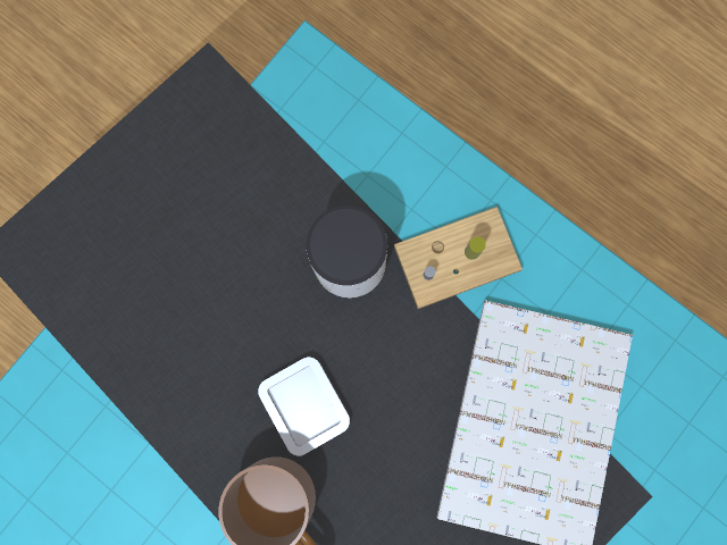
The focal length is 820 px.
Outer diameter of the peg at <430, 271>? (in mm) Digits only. 11
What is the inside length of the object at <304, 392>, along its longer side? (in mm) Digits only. 65
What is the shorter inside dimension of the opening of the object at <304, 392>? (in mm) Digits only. 50
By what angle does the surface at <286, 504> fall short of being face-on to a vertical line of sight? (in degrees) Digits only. 0
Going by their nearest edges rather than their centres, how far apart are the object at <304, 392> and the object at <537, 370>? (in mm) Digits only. 105
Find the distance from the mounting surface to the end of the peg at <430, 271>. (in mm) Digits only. 23
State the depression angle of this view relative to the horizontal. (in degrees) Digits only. 82
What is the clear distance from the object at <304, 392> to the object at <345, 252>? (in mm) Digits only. 68
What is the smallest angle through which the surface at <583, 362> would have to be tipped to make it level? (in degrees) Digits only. 0
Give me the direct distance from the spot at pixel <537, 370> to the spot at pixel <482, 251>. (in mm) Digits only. 135
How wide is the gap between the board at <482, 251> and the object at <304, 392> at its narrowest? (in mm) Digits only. 114
